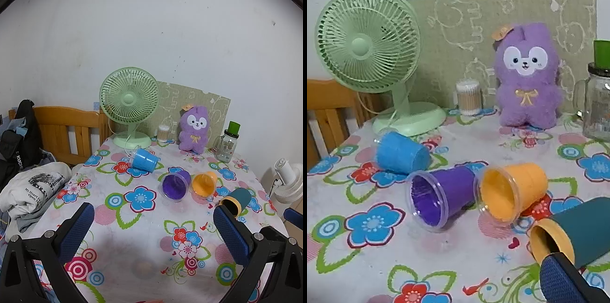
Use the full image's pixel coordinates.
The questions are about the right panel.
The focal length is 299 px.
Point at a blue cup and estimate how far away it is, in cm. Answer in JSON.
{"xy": [400, 152], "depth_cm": 47.8}
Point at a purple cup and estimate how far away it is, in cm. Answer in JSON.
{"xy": [443, 197], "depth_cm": 34.7}
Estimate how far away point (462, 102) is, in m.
0.679
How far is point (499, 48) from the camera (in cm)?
57.5
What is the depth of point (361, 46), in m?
0.505
